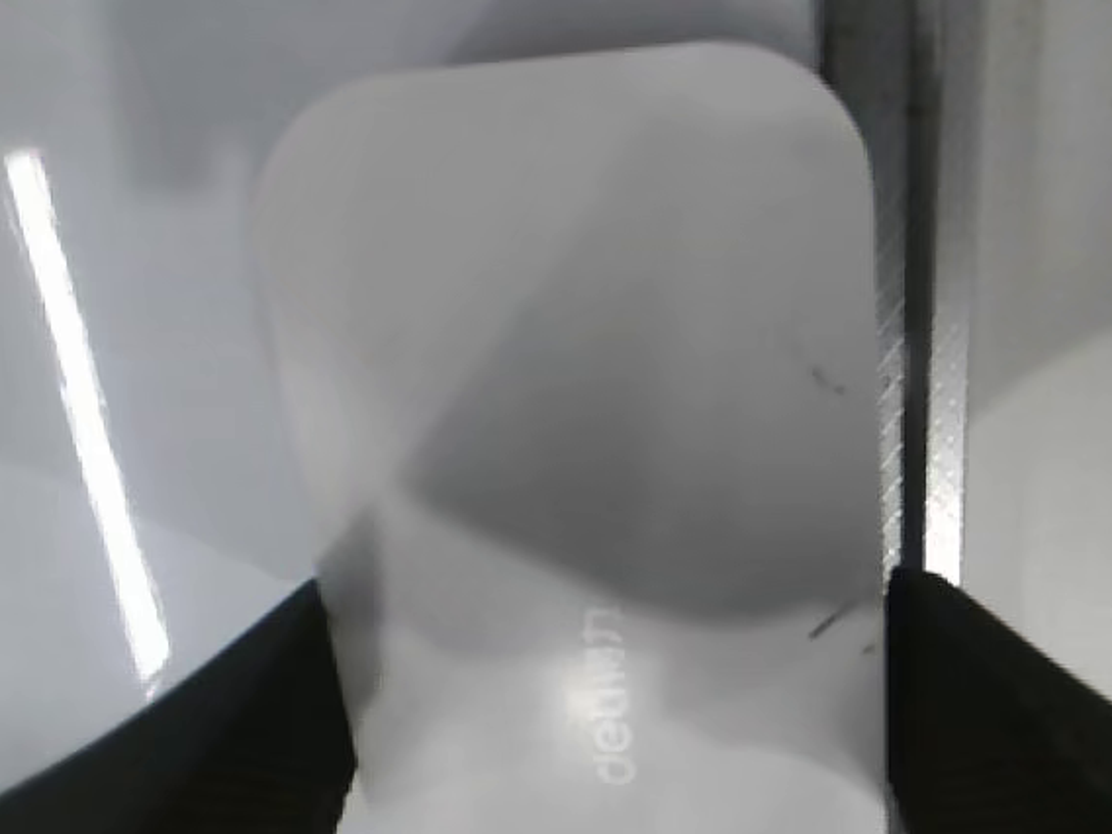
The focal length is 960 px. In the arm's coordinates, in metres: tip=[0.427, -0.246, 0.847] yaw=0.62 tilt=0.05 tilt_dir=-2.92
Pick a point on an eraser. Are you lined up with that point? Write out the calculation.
Eraser: at (584, 492)
Where the gripper would land: (619, 635)
Gap right in the image ≈ -0.004 m
Gap up in the image ≈ 0.026 m
Image right, in the arm's axes = (cos(yaw), sin(yaw)) = (cos(0.62), sin(0.62)) = (0.814, 0.581)
Image up, in the arm's axes = (-sin(yaw), cos(yaw)) = (-0.581, 0.814)
Move = gap right × image right + gap up × image up = -0.004 × (0.814, 0.581) + 0.026 × (-0.581, 0.814) = (-0.018, 0.019) m
Target = tip + move = (0.427, -0.246) + (-0.018, 0.019) = (0.409, -0.227) m
Distance to move = √((-0.018)² + 0.019²) = 0.026 m
Lined up (within 0.02 m)? 0.026 ≥ 0.02, so no
